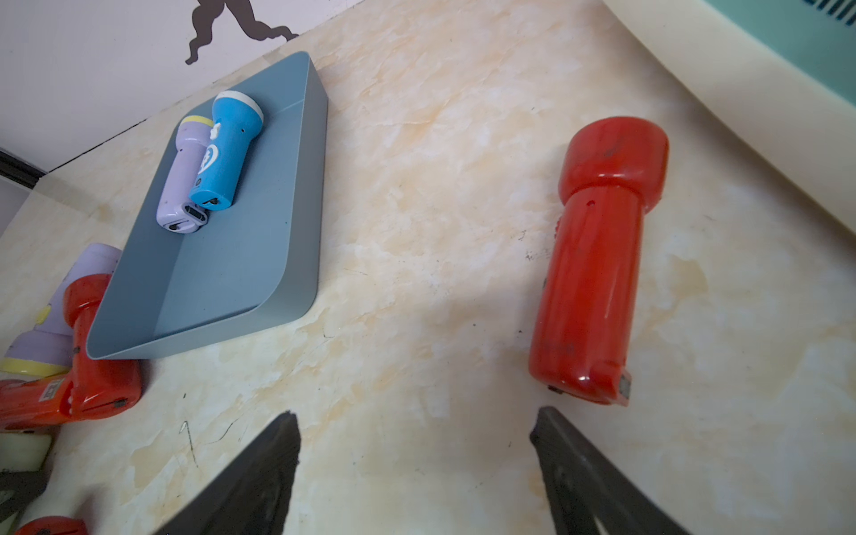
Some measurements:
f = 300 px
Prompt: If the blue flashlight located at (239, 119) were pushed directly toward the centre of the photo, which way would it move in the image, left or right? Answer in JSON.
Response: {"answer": "right"}

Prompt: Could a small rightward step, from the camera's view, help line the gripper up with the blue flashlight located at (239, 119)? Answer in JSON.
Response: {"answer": "no"}

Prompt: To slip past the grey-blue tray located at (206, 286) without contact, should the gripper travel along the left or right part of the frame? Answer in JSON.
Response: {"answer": "right"}

